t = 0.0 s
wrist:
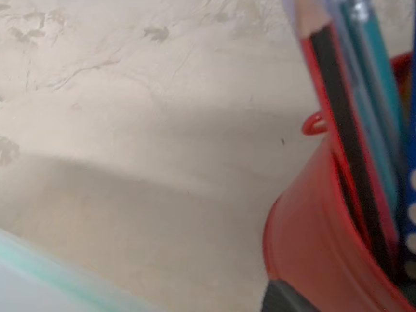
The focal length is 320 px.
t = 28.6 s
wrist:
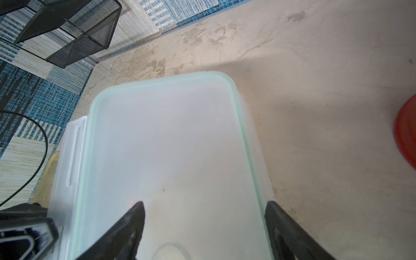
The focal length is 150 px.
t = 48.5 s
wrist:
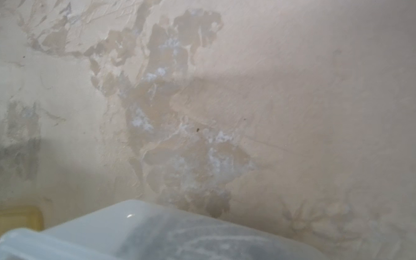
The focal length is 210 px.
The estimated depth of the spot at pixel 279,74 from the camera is 11.9 centimetres.
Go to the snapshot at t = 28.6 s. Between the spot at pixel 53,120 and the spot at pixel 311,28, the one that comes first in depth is the spot at pixel 311,28.
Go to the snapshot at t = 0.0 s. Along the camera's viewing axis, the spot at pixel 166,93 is 25.9 centimetres out.
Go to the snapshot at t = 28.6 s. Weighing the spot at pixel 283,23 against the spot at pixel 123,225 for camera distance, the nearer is the spot at pixel 123,225.
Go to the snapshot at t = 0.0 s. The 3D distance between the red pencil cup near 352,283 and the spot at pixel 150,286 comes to 12.0 centimetres.
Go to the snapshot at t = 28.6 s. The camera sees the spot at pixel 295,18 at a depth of 21.3 centimetres.
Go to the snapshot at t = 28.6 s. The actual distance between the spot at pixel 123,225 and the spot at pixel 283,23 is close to 29.0 centimetres.
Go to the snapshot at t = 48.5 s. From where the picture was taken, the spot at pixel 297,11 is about 11.6 centimetres away.
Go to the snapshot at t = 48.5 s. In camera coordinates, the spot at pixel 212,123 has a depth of 13.8 centimetres.
